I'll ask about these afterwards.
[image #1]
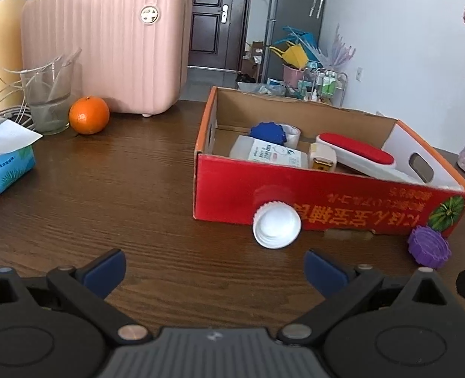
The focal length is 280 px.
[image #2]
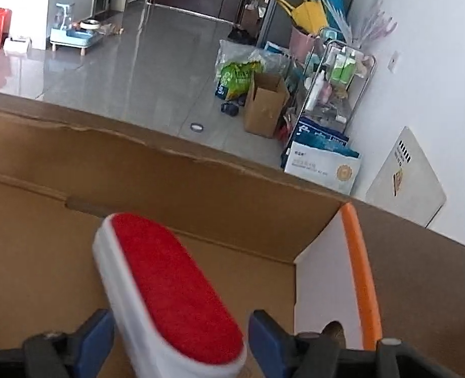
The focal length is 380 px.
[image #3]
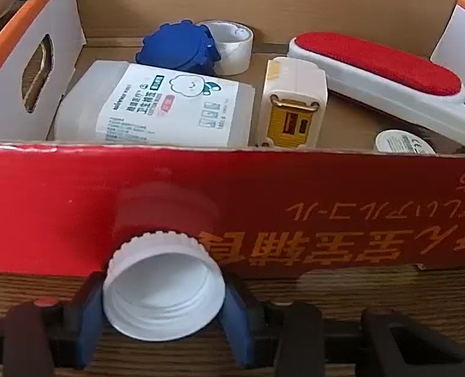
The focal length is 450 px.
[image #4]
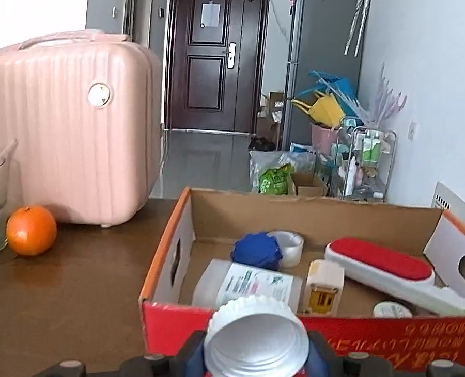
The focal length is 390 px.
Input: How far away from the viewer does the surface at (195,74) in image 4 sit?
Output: 471 cm or so.
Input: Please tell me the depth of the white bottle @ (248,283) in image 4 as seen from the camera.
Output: 32 cm or so.
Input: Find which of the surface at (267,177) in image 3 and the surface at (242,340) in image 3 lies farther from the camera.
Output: I think the surface at (267,177) in image 3.
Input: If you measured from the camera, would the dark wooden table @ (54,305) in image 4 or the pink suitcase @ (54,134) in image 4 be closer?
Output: That's the dark wooden table.
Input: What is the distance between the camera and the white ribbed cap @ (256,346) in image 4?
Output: The depth is 14 cm.
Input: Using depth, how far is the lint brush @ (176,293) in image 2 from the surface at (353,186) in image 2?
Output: Just about 151 cm.
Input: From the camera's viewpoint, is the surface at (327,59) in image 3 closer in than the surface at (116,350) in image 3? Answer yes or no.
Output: no
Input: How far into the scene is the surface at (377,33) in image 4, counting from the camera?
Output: Around 248 cm.
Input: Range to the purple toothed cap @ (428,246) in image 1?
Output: Around 24 cm.
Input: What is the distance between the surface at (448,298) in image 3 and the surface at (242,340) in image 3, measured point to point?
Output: approx 13 cm
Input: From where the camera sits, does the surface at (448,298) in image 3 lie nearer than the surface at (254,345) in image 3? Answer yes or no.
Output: no
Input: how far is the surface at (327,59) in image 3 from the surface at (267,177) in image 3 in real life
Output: Approximately 18 cm.
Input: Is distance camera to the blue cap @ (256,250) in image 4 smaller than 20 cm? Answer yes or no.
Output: no
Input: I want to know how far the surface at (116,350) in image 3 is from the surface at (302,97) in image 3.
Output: They're about 15 cm apart.
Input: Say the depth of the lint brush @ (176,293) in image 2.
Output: Roughly 16 cm.
